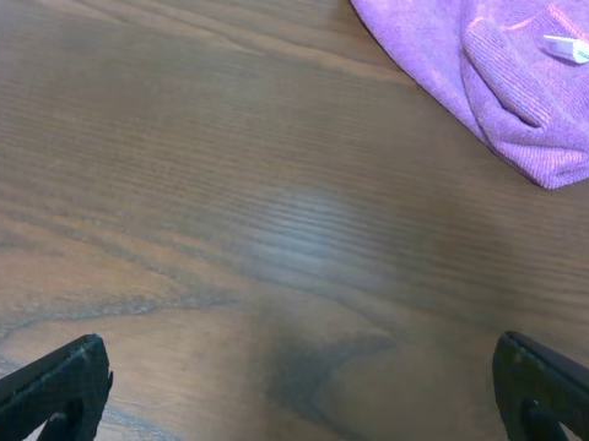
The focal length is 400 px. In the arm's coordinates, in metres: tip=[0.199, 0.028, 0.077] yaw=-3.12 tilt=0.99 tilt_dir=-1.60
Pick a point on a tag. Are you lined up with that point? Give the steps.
Tag: pixel (566, 48)
Going straight down, the gripper lands at: (276, 410)
Gap right in the picture ~ 0.185 m
Gap up in the picture ~ 0.218 m
Picture right, in the arm's axes = (cos(yaw), sin(yaw)) = (cos(-3.12), sin(-3.12)) = (-1.000, -0.022)
Picture up, in the arm's axes = (-sin(yaw), cos(yaw)) = (0.022, -1.000)
Move = gap right * picture right + gap up * picture up = 0.185 * (-1.000, -0.022) + 0.218 * (0.022, -1.000) = (-0.180, -0.222) m
Target = tip + move = (0.199, 0.028) + (-0.180, -0.222) = (0.019, -0.194) m
Length of the move = sqrt((-0.180)**2 + (-0.222)**2) = 0.286 m
Lined up (within 0.02 m)? 0.286 >= 0.02, so no
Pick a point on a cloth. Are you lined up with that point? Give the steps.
Cloth: pixel (574, 120)
Going straight down, the gripper lands at: (276, 410)
Gap right in the picture ~ 0.173 m
Gap up in the picture ~ 0.157 m
Picture right, in the arm's axes = (cos(yaw), sin(yaw)) = (cos(-3.12), sin(-3.12)) = (-1.000, -0.022)
Picture up, in the arm's axes = (-sin(yaw), cos(yaw)) = (0.022, -1.000)
Move = gap right * picture right + gap up * picture up = 0.173 * (-1.000, -0.022) + 0.157 * (0.022, -1.000) = (-0.170, -0.161) m
Target = tip + move = (0.199, 0.028) + (-0.170, -0.161) = (0.029, -0.133) m
Length of the move = sqrt((-0.170)**2 + (-0.161)**2) = 0.234 m
Lined up (within 0.02 m)? 0.234 >= 0.02, so no
